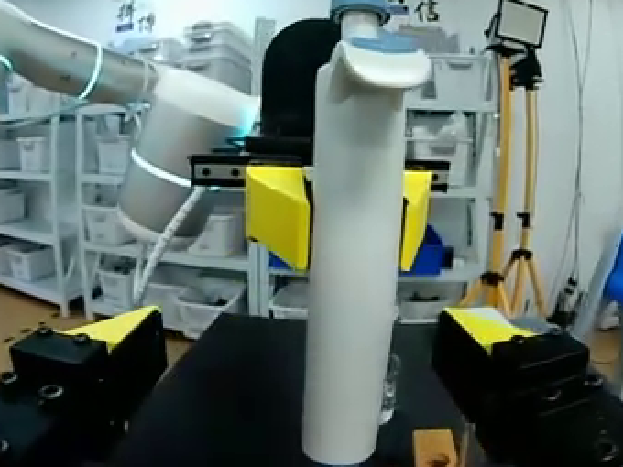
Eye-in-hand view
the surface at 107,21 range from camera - 237.0cm
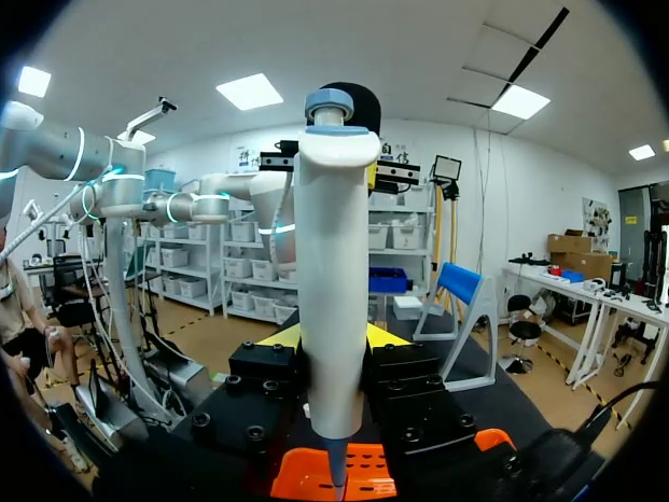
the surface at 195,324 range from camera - 220.9cm
